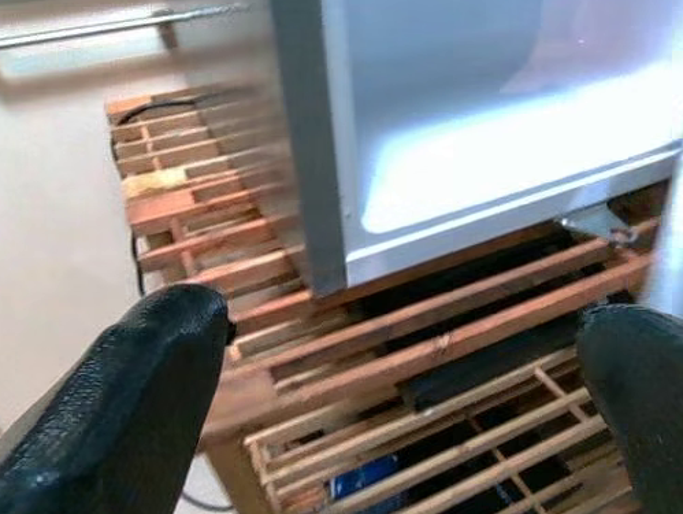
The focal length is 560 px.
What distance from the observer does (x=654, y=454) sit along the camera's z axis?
3.14 inches

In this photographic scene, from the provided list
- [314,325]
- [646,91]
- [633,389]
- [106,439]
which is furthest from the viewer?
[646,91]

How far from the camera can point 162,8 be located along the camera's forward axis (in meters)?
0.616

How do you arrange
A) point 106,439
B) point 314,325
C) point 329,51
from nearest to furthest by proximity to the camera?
point 106,439 → point 329,51 → point 314,325

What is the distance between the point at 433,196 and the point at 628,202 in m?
0.182

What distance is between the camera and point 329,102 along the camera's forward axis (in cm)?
29.4

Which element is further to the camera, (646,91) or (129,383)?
(646,91)

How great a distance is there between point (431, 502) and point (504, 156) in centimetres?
27.6

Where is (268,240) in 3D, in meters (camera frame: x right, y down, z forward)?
(-0.053, -0.012, 0.412)

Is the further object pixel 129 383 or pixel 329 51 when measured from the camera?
pixel 329 51

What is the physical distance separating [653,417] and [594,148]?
0.401m

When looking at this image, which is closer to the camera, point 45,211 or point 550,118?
point 550,118

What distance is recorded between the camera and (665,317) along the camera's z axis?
0.282ft

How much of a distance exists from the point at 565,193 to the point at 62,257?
60.7 centimetres

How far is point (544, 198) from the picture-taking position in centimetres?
41.0

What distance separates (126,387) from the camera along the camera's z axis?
0.218ft

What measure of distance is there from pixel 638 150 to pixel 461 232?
0.179m

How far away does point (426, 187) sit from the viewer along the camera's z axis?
39.2 centimetres

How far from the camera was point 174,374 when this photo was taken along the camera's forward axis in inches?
3.02

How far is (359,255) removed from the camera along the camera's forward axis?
0.358 m

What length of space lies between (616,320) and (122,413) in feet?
0.252

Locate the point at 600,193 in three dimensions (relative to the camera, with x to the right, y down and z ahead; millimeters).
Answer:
(203, -49, 428)

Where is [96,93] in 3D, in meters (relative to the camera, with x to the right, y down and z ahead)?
(-0.273, -0.182, 0.634)
